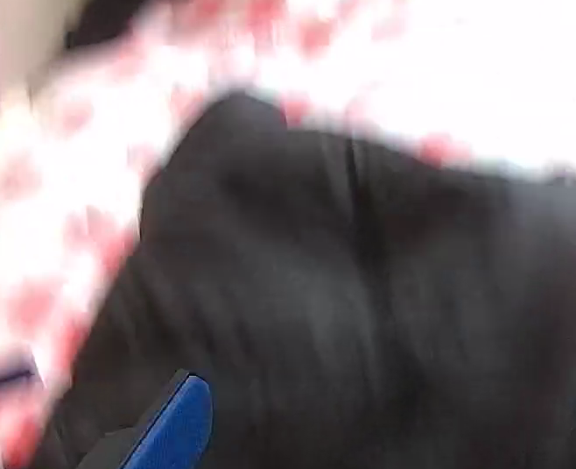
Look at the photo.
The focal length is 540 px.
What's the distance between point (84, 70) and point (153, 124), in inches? About 8.0 in.
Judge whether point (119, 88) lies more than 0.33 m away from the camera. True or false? True.
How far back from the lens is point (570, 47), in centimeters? About 50.3 cm.
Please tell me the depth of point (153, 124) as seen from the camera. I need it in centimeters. About 81.2 cm.
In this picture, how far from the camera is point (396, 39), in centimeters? About 67.8 cm.
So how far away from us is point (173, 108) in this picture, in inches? About 32.6 in.
